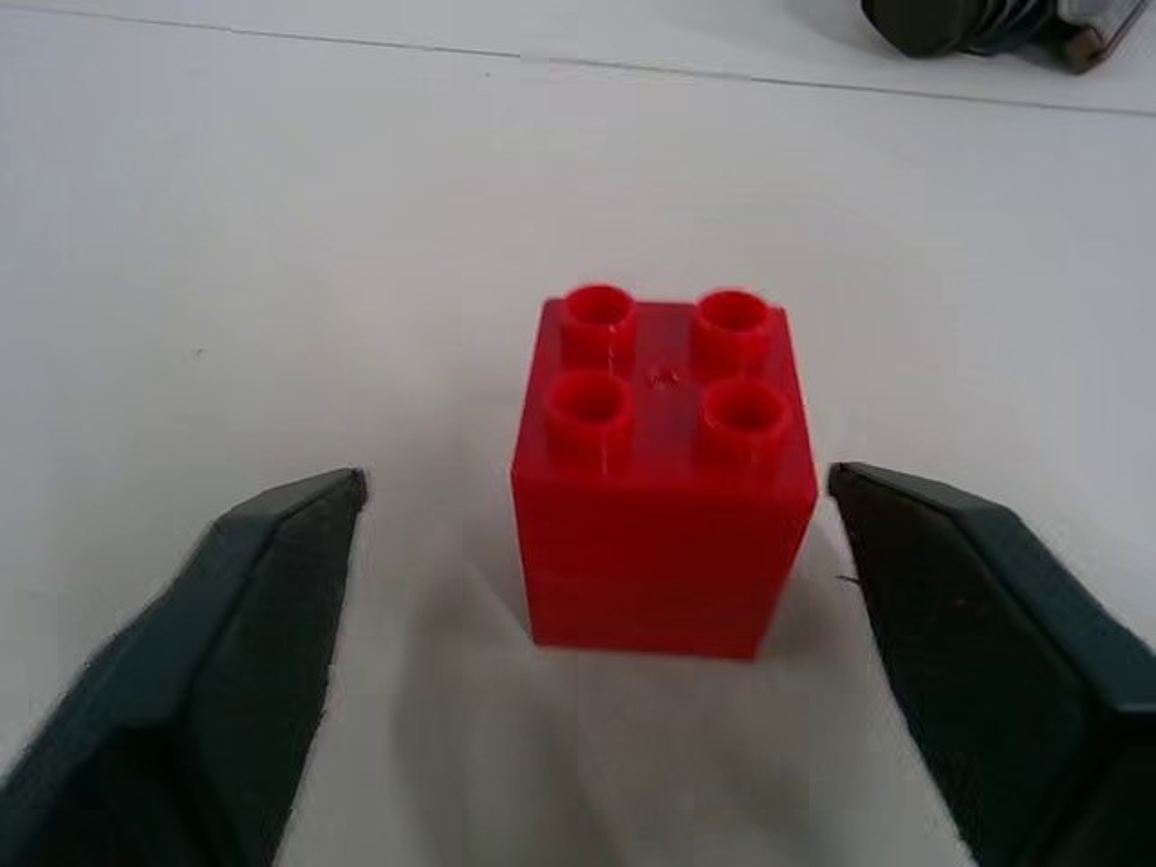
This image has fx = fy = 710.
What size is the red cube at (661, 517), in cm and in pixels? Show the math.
Real size ≈ 4.9 cm
Edge pixels: (652, 650), (677, 304)
Size in the image = √((677 − 652)² + (650 − 304)²) = 347 px
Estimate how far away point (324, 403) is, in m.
0.136
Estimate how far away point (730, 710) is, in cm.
9.7
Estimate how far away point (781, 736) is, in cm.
9.3
